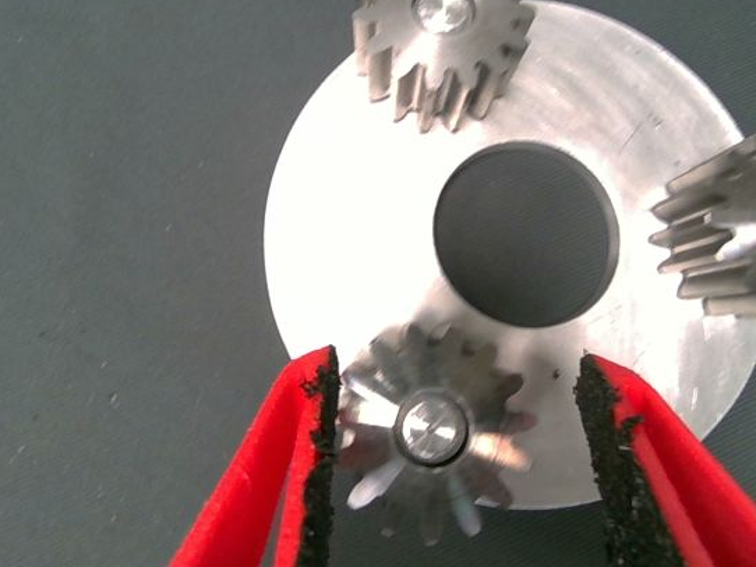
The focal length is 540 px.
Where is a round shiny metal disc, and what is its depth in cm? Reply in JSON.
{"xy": [599, 94], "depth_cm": 15.0}
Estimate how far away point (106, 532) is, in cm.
12.6
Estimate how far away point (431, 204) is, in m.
0.14
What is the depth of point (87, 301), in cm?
13.5
